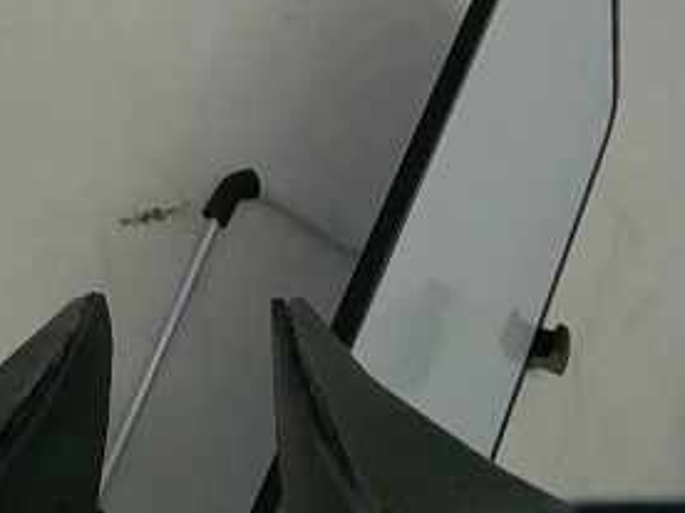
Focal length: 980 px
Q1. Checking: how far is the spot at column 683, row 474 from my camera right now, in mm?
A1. The depth is 511 mm.

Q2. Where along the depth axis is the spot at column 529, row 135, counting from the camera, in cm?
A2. The camera is 32.6 cm from the spot at column 529, row 135.

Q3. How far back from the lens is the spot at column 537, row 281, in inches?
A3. 16.1 in, roughly.

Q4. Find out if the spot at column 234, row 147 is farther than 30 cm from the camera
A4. Yes

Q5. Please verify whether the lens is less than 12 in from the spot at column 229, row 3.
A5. No

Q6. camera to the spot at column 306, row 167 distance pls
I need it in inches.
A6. Close to 15.6 in.

